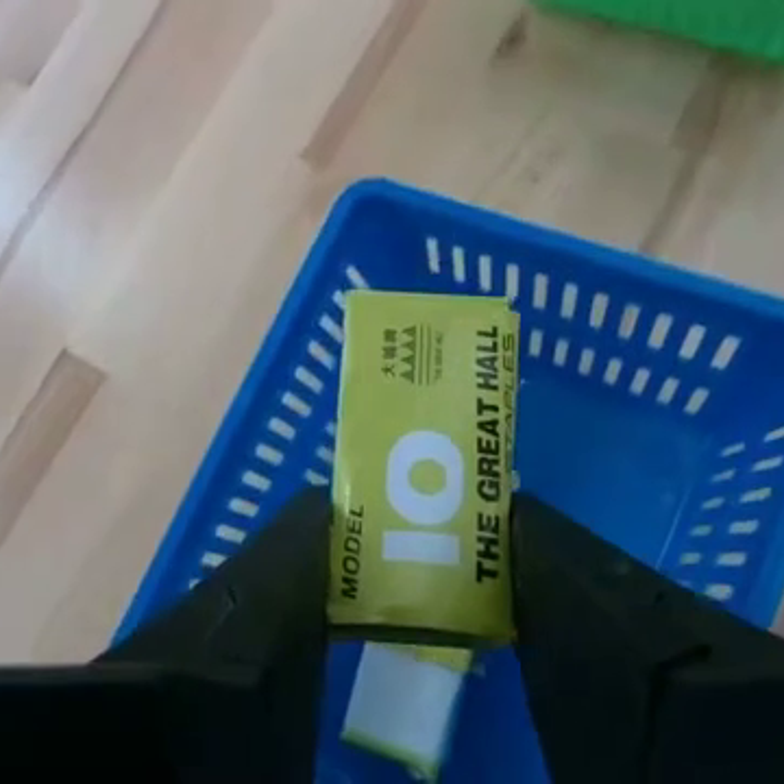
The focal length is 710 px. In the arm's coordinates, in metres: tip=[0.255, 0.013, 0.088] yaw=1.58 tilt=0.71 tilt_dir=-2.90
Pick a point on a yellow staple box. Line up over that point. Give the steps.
Yellow staple box: pixel (427, 469)
Where the gripper would land: (417, 521)
Error right in the picture ≈ 0.004 m
Error up in the picture ≈ 0.004 m
Picture right, in the arm's axes = (cos(yaw), sin(yaw)) = (cos(1.58), sin(1.58)) = (-0.009, 1.000)
Picture up, in the arm's axes = (-sin(yaw), cos(yaw)) = (-1.000, -0.009)
Move = error right × picture right + error up × picture up = 0.004 × (-0.009, 1.000) + 0.004 × (-1.000, -0.009) = (-0.004, 0.004) m
New position = tip + move = (0.255, 0.013) + (-0.004, 0.004) = (0.251, 0.017) m
Length of the move = √((-0.004)² + 0.004²) = 0.006 m
Lined up before moving (within 0.02 m)? 0.006 < 0.02, so yes
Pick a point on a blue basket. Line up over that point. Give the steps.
Blue basket: pixel (739, 436)
Where the gripper would land: (417, 521)
Error right in the picture ≈ 0.079 m
Error up in the picture ≈ 0.035 m
Picture right, in the arm's axes = (cos(yaw), sin(yaw)) = (cos(1.58), sin(1.58)) = (-0.009, 1.000)
Picture up, in the arm's axes = (-sin(yaw), cos(yaw)) = (-1.000, -0.009)
Move = error right × picture right + error up × picture up = 0.079 × (-0.009, 1.000) + 0.035 × (-1.000, -0.009) = (-0.036, 0.079) m
New position = tip + move = (0.255, 0.013) + (-0.036, 0.079) = (0.219, 0.092) m
Length of the move = √((-0.036)² + 0.079²) = 0.087 m
Lined up before moving (within 0.02 m)? 0.087 ≥ 0.02, so no
